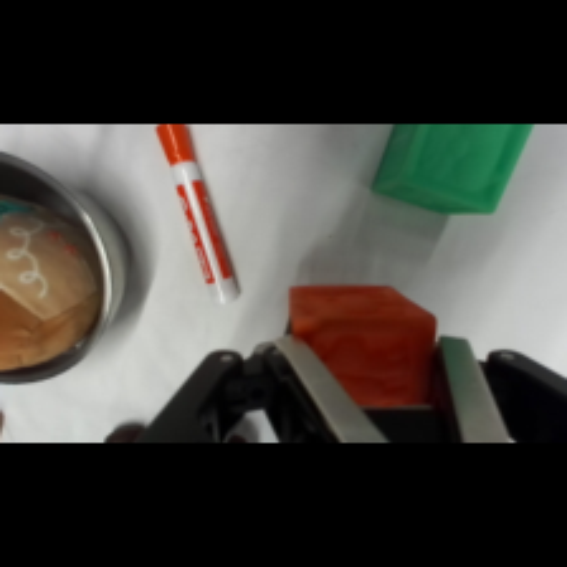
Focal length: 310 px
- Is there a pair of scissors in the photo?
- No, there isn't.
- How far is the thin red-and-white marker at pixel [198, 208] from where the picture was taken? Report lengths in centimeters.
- 19.7 centimeters
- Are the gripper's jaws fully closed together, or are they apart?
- Apart, with a block between them.
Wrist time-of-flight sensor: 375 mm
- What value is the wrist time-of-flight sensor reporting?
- The wrist time-of-flight sensor reports 375 mm.
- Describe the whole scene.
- A gripper's two jaws reach in over a white surface with a red block between them. A green block, a red-and-white marker and a metal container holding something brown are around it.
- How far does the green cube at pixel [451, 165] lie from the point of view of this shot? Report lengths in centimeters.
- 15.7 centimeters
